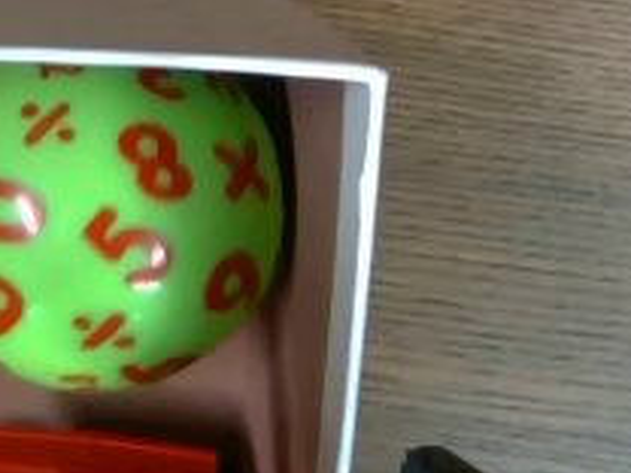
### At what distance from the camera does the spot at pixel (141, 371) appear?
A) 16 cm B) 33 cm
A)

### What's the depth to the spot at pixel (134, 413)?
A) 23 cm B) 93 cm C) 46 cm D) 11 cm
A)

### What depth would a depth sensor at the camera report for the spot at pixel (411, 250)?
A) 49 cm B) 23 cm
B)

